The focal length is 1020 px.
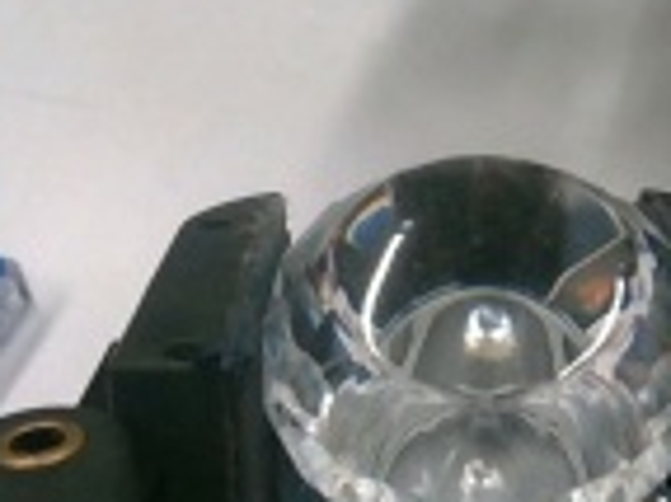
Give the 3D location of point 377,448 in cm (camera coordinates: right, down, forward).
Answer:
(0.4, 1.6, 8.1)

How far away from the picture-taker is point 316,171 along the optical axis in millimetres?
264

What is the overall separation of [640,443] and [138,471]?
0.039 meters

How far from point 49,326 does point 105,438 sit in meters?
0.164

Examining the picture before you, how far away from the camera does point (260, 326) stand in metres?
0.090

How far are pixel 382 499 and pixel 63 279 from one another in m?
0.177

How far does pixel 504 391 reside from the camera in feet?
0.263

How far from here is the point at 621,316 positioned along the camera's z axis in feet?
0.272

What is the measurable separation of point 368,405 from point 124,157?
0.201m

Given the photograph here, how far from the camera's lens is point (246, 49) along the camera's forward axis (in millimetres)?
301

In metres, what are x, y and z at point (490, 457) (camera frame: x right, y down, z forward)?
(0.012, 0.016, 0.079)

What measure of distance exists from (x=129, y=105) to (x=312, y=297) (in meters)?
0.208

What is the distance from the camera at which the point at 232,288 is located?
0.289 ft

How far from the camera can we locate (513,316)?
8.5 centimetres

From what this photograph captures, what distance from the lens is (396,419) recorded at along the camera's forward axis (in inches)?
3.18

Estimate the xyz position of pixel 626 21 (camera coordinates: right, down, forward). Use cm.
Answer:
(8.6, -6.7, 30.2)

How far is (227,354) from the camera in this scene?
8.1 centimetres
